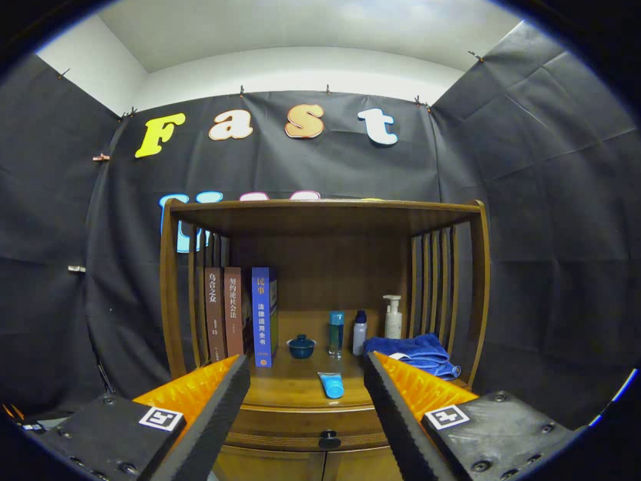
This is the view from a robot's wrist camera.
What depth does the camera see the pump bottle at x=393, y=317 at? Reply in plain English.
Looks like 60.9 centimeters.
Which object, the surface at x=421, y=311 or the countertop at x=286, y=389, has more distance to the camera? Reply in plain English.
The surface at x=421, y=311.
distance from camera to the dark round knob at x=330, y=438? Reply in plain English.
29.4 centimeters.
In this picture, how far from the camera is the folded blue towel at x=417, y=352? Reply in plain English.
About 42.9 centimeters.
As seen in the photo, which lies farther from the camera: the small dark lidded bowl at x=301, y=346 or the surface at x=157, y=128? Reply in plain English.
That would be the surface at x=157, y=128.
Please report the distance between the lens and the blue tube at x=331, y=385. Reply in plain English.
I'd estimate 38.8 centimeters.
